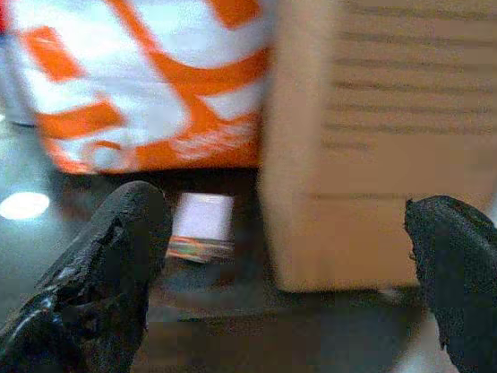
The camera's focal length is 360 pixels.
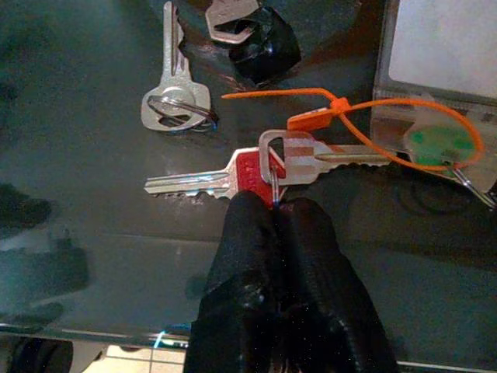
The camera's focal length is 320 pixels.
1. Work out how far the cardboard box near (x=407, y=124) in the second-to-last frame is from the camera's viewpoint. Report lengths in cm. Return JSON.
{"answer_cm": 24.4}
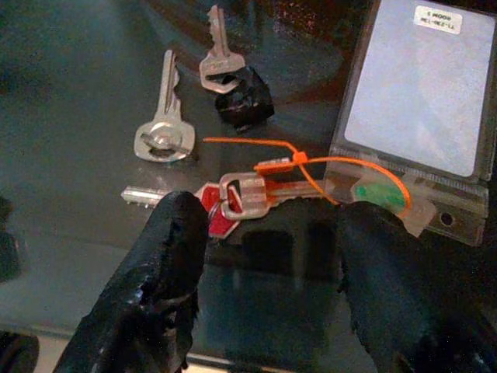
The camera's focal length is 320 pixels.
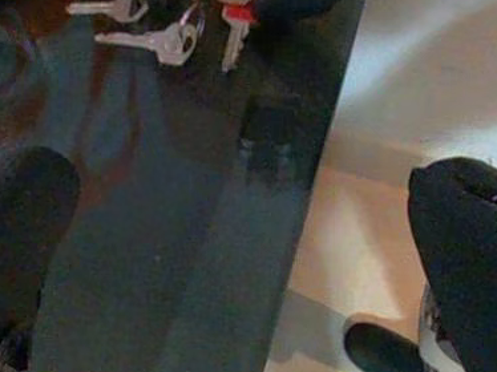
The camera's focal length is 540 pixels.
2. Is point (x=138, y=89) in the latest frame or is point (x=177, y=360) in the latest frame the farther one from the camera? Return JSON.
{"answer": "point (x=138, y=89) in the latest frame"}
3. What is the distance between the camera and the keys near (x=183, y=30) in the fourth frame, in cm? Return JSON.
{"answer_cm": 26.3}
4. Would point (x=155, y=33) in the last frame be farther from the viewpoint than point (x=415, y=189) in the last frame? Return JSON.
{"answer": true}
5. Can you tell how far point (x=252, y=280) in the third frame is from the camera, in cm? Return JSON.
{"answer_cm": 13.1}
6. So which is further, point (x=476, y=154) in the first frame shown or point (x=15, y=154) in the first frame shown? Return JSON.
{"answer": "point (x=15, y=154) in the first frame shown"}
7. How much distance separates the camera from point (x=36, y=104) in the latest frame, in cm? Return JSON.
{"answer_cm": 24.7}
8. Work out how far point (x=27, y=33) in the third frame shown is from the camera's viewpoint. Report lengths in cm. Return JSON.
{"answer_cm": 16.5}
